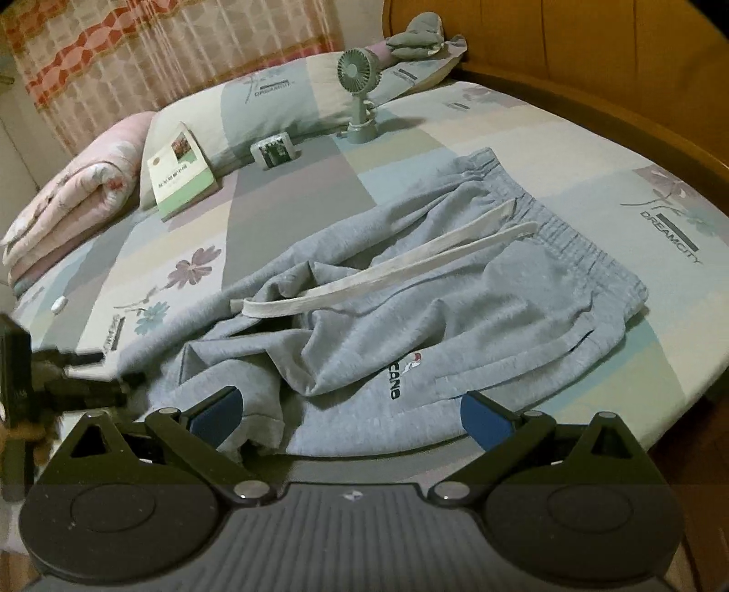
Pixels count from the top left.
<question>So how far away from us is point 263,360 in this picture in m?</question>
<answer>0.267 m</answer>
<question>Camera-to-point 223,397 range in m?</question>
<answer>0.114 m</answer>
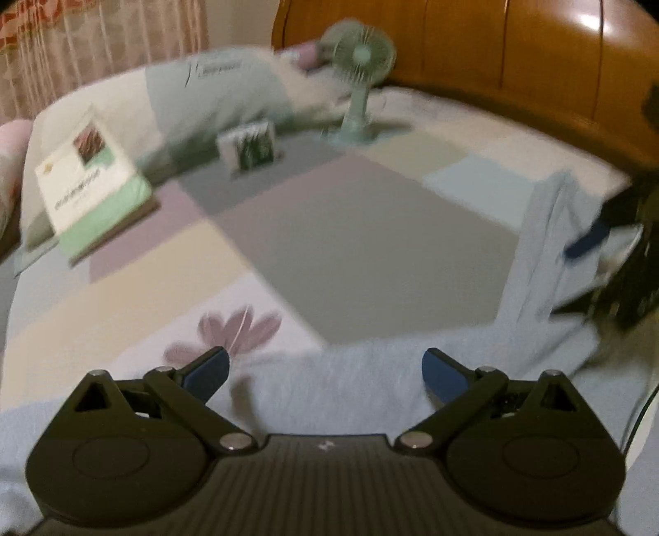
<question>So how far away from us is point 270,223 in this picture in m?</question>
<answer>0.330 m</answer>
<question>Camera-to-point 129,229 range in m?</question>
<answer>0.368 m</answer>
